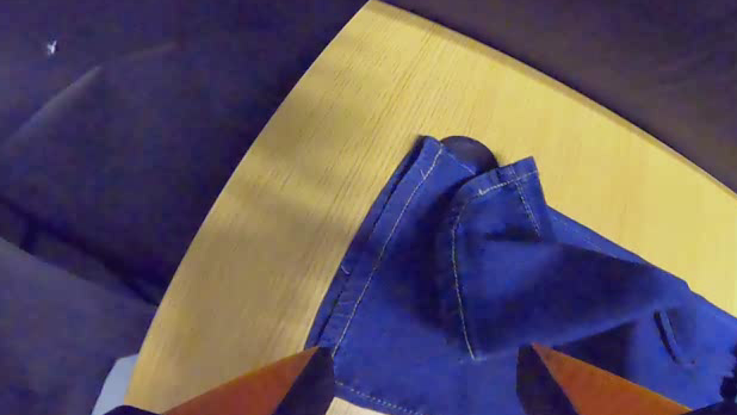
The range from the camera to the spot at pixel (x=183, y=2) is 25.6 cm.
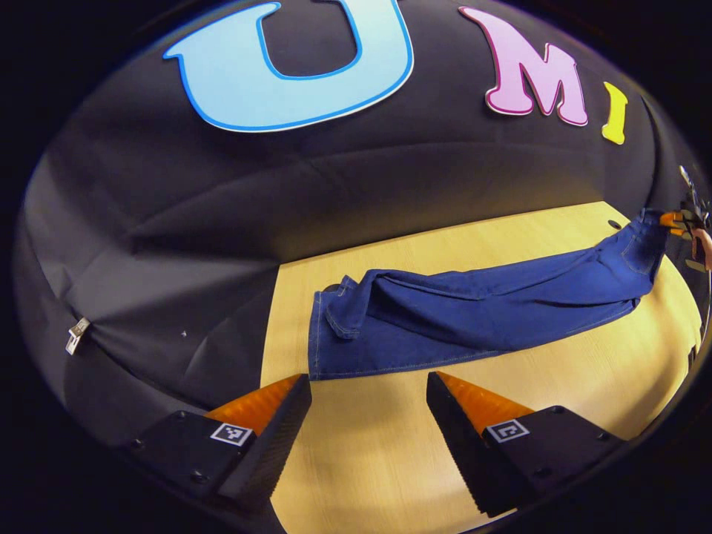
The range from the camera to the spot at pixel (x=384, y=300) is 35.9 cm.
